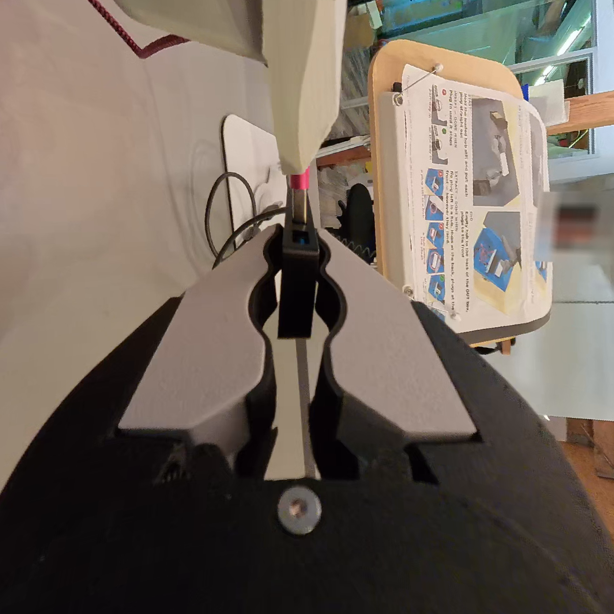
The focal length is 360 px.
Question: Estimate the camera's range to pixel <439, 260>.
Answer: ~391 millimeters

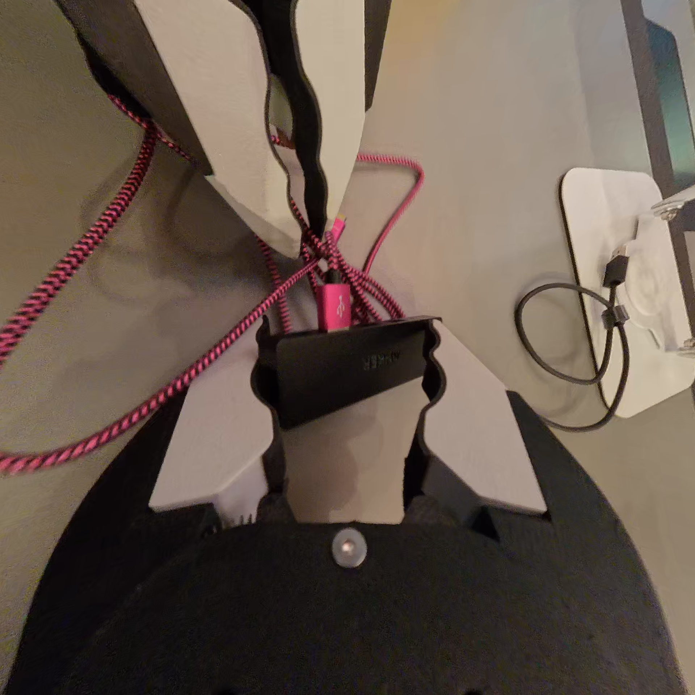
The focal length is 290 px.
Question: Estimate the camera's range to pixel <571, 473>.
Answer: ~66 millimeters

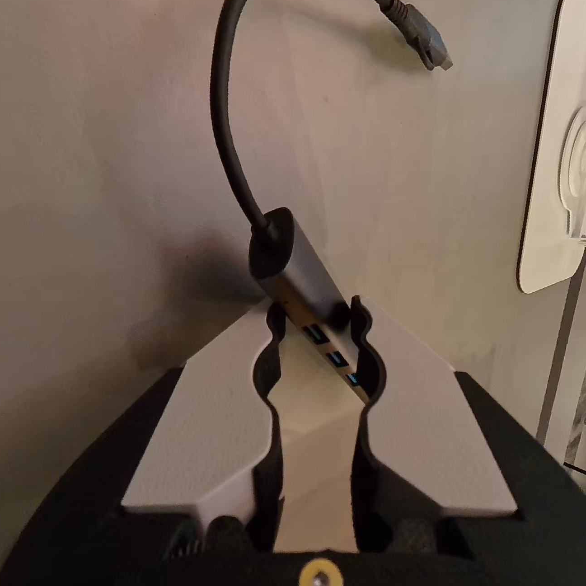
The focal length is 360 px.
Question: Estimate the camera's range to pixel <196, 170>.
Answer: ~129 millimeters

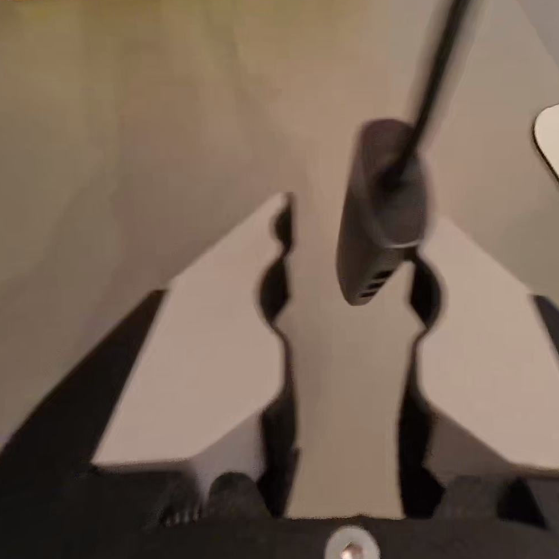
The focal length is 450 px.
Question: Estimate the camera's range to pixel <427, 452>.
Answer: ~73 millimeters

